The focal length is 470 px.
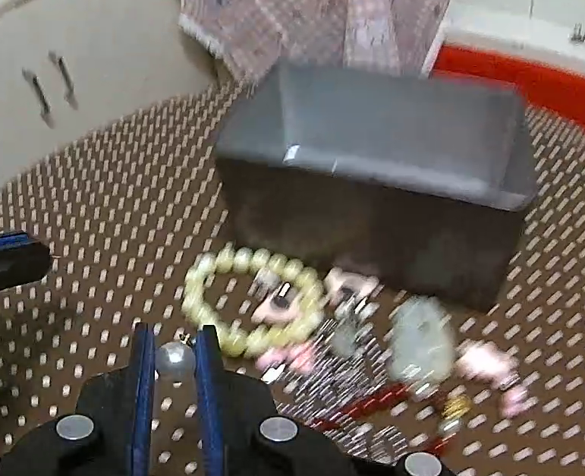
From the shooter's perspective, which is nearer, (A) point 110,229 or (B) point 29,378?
(B) point 29,378

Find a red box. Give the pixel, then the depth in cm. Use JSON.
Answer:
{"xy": [538, 70], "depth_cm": 114.0}

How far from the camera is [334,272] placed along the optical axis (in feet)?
0.76

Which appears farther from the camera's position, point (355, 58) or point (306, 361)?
point (355, 58)

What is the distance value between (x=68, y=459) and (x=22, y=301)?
0.682 ft

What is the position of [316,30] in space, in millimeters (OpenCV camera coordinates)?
(68, -438, 943)

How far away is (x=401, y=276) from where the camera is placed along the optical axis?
217mm

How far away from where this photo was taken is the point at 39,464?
2.28 inches

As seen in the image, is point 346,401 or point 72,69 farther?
point 72,69

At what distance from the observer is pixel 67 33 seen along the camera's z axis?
2.462 ft

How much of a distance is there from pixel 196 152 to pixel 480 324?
219 mm

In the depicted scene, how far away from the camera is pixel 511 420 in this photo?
17.7cm

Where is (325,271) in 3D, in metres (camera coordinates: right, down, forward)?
(0.017, 0.016, 0.234)

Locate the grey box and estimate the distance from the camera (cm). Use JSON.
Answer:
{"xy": [386, 184], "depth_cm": 18.4}

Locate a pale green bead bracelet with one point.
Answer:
(234, 298)

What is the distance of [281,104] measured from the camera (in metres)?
0.27

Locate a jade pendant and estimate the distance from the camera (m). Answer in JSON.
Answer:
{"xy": [424, 336], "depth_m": 0.203}

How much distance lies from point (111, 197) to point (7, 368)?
0.446ft

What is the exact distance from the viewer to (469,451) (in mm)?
170

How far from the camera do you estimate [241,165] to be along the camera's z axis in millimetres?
204

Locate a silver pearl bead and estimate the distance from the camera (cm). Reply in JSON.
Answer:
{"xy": [174, 360], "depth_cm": 12.4}

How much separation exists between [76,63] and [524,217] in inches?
34.04
